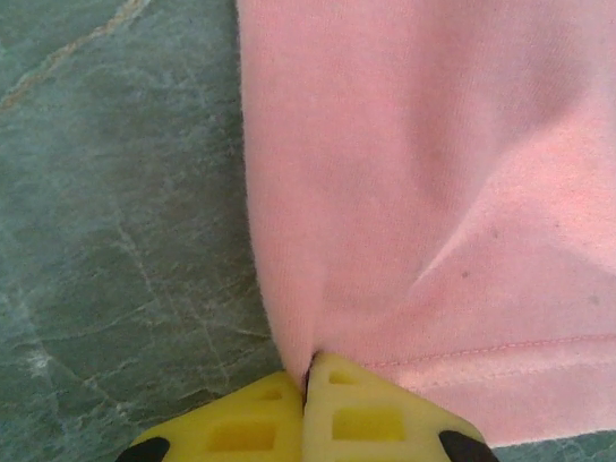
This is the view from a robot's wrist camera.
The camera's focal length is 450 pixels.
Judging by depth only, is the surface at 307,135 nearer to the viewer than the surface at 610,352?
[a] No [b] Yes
[b] Yes

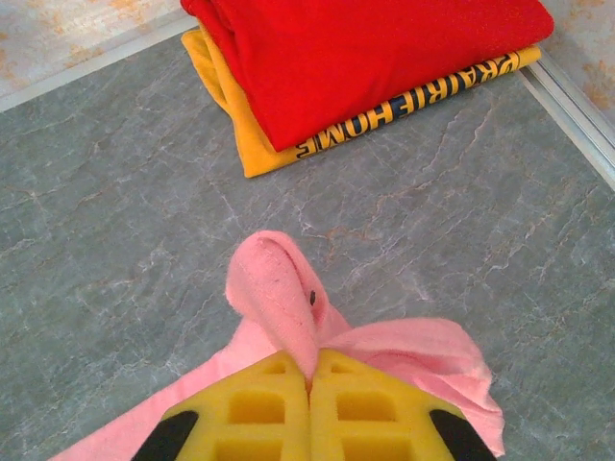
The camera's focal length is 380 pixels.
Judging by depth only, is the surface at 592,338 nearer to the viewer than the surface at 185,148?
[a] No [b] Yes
[b] Yes

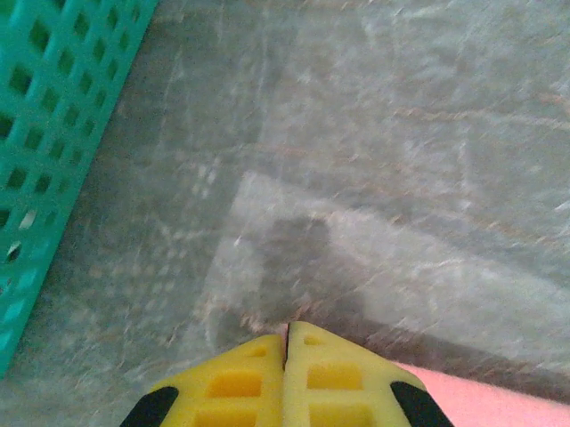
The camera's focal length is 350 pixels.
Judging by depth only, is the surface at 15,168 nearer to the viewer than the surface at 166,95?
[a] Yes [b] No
[a] Yes

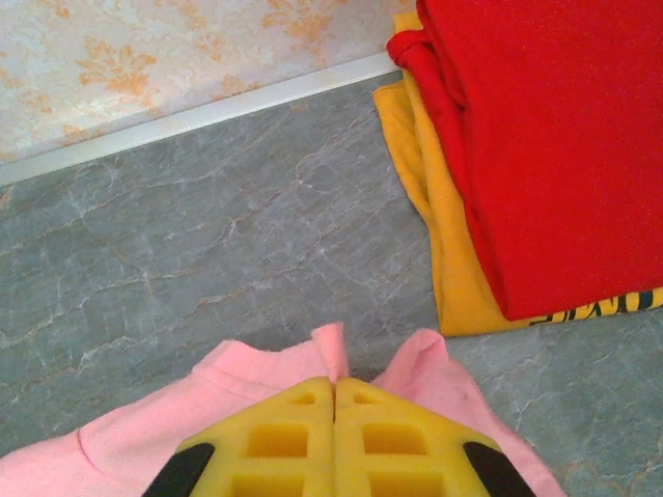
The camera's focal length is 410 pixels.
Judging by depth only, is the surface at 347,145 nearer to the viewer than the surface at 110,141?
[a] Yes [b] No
[a] Yes

